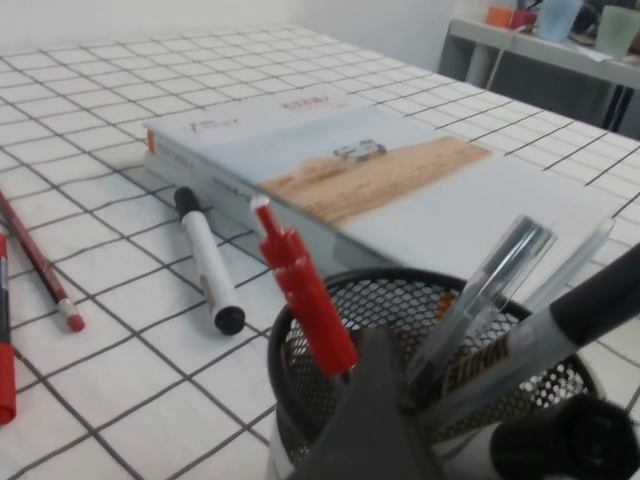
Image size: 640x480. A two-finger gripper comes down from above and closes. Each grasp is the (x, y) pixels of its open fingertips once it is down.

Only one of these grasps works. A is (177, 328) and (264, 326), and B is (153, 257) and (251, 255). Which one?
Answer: B

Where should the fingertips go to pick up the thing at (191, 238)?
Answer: [[175, 277], [242, 271]]

